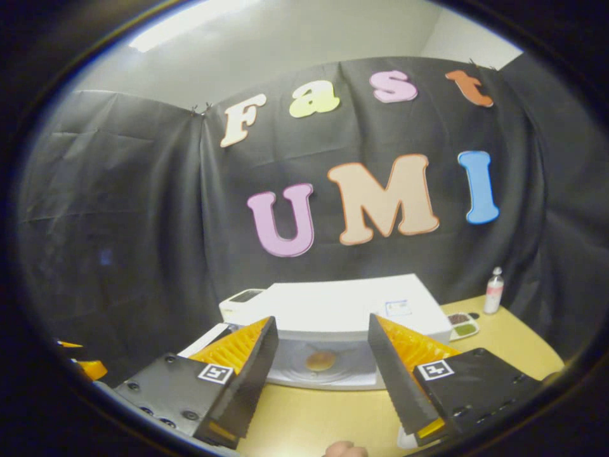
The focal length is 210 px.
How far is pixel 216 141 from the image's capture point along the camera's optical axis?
88.5cm

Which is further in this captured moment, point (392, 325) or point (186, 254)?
point (186, 254)

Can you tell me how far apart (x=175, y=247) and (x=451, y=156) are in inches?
53.65

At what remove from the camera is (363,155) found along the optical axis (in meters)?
0.686

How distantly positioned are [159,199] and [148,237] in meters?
0.234

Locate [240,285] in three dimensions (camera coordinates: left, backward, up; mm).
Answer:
(305, -884, -300)

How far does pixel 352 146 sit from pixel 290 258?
1.815 ft

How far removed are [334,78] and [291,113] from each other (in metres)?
0.295

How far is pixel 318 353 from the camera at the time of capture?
0.443 m

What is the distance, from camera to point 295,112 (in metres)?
0.761

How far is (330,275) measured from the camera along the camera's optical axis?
0.760 metres

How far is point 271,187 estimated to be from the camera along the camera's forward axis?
2.648ft

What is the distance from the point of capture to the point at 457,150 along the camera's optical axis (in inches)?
22.31

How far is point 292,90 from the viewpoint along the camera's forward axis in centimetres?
75.9

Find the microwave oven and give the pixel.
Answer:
[333,311]

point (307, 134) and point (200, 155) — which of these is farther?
point (200, 155)

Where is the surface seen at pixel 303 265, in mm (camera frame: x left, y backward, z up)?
(5, -790, -166)

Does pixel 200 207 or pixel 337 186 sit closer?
pixel 337 186

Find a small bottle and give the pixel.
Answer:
(493,291)

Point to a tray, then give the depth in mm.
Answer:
[462, 325], 431 mm
